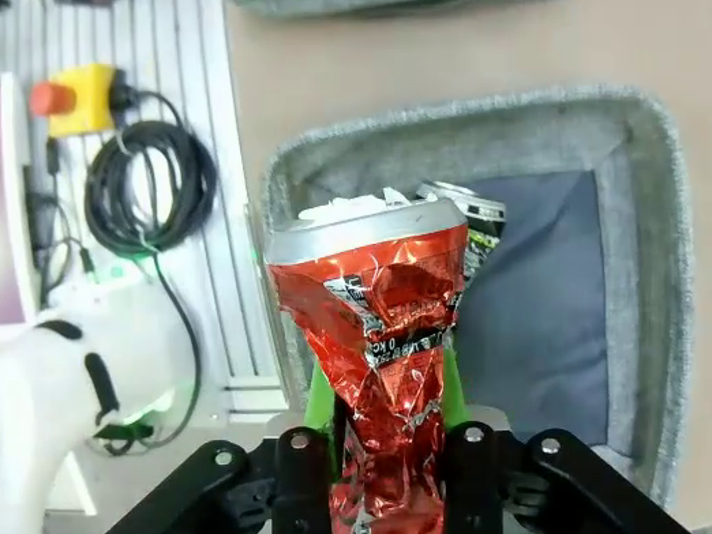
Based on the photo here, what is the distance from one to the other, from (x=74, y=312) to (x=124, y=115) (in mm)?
224

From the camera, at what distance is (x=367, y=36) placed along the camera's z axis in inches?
12.13

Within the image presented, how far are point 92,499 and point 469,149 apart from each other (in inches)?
27.23

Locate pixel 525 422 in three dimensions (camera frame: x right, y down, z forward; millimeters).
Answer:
(123, 114, 333)

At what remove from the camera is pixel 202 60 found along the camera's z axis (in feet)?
1.552

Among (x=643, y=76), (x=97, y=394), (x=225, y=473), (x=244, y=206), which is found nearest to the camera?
(x=225, y=473)

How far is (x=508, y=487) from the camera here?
3.83 inches

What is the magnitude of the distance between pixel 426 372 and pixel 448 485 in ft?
0.089

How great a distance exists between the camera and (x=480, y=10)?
289 millimetres

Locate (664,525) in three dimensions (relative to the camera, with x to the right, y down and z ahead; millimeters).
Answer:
(57, 49, 71)

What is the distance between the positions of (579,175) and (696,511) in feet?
1.067

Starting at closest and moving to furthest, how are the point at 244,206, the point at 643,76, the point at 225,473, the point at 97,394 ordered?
the point at 225,473, the point at 643,76, the point at 97,394, the point at 244,206

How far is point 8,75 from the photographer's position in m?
0.481

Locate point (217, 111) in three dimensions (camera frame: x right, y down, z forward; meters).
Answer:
(-0.144, -0.161, 0.481)

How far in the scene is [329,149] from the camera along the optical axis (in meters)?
0.267

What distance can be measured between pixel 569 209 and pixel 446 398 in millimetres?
219

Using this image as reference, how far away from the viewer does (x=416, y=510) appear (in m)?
0.113

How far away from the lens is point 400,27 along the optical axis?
30.3cm

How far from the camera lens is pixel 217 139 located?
487 millimetres

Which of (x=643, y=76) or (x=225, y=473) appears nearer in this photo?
(x=225, y=473)

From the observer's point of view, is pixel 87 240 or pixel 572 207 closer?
pixel 572 207

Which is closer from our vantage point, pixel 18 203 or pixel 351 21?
pixel 351 21

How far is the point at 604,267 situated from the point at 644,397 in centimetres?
9.8
